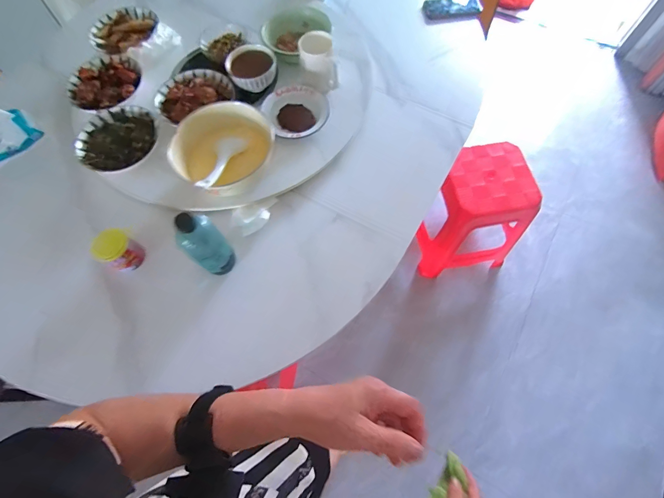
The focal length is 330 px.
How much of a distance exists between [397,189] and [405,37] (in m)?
0.541

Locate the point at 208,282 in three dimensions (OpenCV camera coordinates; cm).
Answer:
(-24.7, 6.8, 66.0)

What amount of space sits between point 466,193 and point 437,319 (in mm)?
563

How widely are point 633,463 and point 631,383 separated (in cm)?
28.6

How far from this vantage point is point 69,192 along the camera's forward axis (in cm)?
80.3

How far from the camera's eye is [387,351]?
141.8cm

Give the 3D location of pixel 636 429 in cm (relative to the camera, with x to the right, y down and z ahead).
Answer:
(113.4, 67.2, 122.9)

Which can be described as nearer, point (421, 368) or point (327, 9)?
point (327, 9)

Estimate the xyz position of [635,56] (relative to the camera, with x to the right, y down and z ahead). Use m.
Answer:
(1.783, -1.128, 1.936)

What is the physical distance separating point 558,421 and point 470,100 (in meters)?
1.248

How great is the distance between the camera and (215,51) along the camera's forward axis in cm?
83.0

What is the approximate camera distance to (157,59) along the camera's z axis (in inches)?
32.71

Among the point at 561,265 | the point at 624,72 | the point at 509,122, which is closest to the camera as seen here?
the point at 561,265

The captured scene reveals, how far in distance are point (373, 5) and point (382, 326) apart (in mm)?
1176

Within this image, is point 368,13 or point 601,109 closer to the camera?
point 368,13

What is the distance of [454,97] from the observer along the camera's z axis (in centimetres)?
86.1

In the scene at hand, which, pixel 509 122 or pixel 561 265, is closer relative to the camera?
pixel 561 265

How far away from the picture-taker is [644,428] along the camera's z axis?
122.9cm

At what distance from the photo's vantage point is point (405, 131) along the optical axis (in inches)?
30.64

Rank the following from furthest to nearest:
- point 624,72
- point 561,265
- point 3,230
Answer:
point 624,72
point 561,265
point 3,230

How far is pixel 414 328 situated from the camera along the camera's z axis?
141.2 centimetres

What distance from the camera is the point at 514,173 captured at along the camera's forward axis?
112.3cm

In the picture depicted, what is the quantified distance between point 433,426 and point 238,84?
1.346 metres
